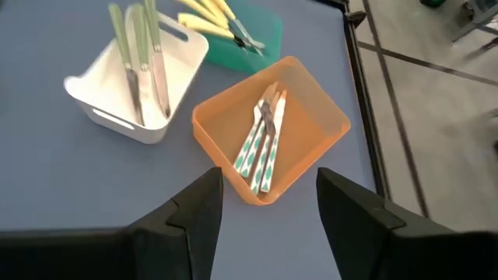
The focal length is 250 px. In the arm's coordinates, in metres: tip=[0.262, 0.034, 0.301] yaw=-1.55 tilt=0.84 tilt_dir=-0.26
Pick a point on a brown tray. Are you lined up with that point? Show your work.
Brown tray: at (327, 117)
Going straight down, the gripper lands at: (192, 234)
Gap right in the picture ≈ 0.243 m
Gap up in the picture ≈ 0.228 m
Picture right, in the arm's axes = (cos(yaw), sin(yaw)) = (cos(-1.55), sin(-1.55)) = (0.021, -1.000)
Picture up, in the arm's axes = (-sin(yaw), cos(yaw)) = (1.000, 0.021)
Move = gap right · picture right + gap up · picture up = 0.243 · (0.021, -1.000) + 0.228 · (1.000, 0.021) = (0.233, -0.238) m
New position = tip + move = (0.262, 0.034) + (0.233, -0.238) = (0.495, -0.204) m
Distance to move = √(0.233² + (-0.238)²) = 0.333 m
Lined up (within 0.02 m)? 0.333 ≥ 0.02, so no
